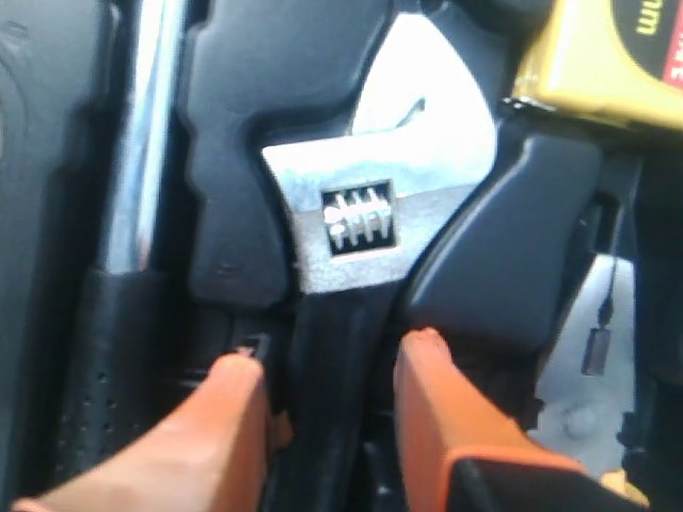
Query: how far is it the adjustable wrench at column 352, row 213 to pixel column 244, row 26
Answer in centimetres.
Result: around 4.1 centimeters
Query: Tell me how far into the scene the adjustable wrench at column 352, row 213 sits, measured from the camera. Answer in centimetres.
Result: around 10.5 centimeters
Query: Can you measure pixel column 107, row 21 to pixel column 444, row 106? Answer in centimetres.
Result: around 6.5 centimeters
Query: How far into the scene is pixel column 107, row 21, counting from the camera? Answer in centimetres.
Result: around 9.6 centimeters
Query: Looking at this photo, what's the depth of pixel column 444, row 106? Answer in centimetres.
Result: around 10.5 centimeters
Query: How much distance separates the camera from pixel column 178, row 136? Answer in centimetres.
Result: around 10.4 centimeters
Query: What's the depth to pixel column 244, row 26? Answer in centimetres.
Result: around 9.9 centimeters
